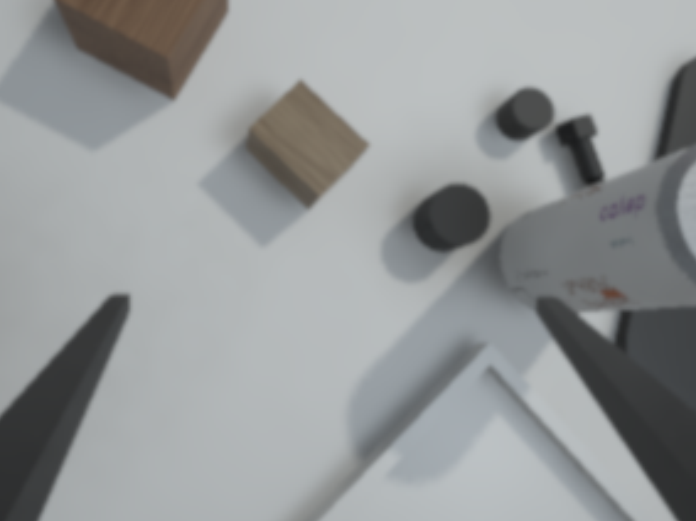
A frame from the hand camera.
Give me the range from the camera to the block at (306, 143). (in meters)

0.305 m

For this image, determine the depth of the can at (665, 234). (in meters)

0.227 m

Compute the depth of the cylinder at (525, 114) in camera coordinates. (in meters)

0.344 m

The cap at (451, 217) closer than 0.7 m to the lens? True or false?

true

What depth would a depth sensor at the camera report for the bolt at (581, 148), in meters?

0.355 m

